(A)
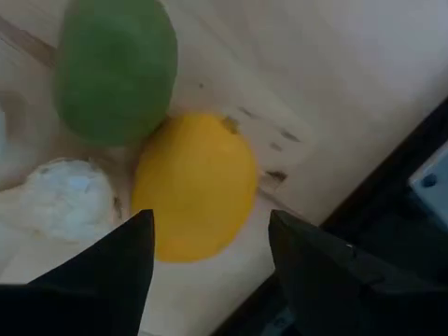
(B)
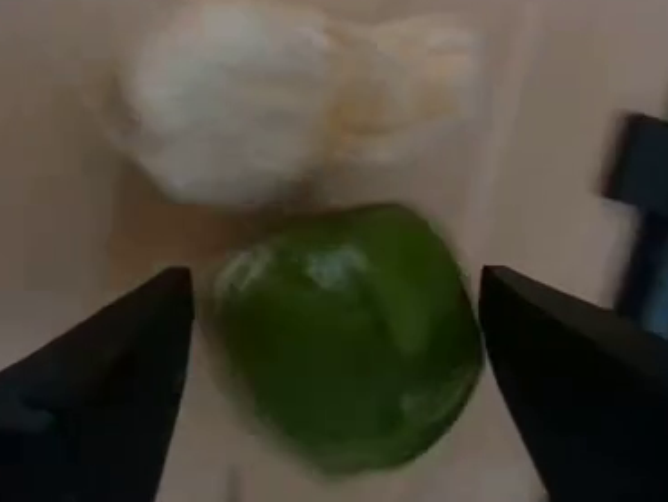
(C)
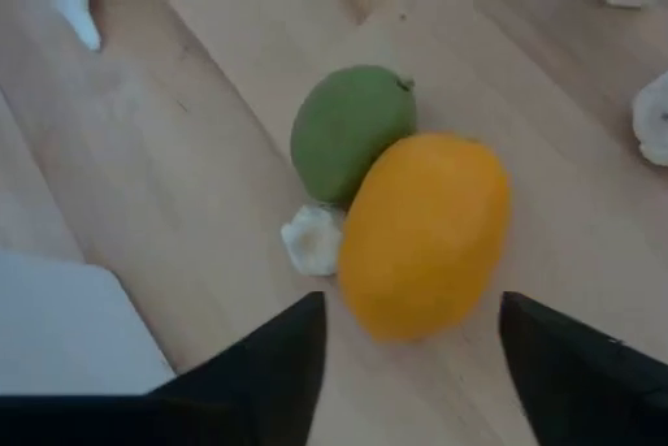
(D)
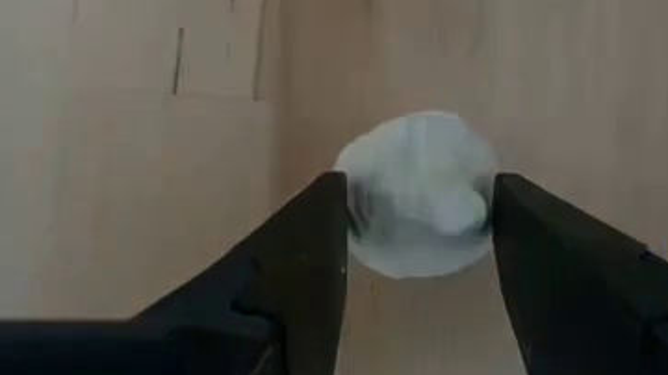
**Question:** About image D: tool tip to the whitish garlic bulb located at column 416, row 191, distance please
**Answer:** Approx. 0.003 m.

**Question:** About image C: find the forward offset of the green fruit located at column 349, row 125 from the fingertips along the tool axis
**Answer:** Approx. 0.072 m.

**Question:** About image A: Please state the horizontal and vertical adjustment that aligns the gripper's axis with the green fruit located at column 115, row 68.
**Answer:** Left 0.035 m and up 0.052 m.

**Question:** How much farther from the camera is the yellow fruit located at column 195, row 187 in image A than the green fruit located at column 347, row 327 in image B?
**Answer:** 0.027 m.

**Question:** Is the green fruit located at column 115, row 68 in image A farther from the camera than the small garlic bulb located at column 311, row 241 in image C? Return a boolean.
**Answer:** False

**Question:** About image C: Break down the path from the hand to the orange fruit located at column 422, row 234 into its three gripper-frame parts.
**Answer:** Right 0.003 m, up 0.009 m and forward 0.031 m.

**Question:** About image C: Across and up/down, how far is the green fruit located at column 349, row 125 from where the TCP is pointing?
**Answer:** Left 0.022 m and up 0.039 m.

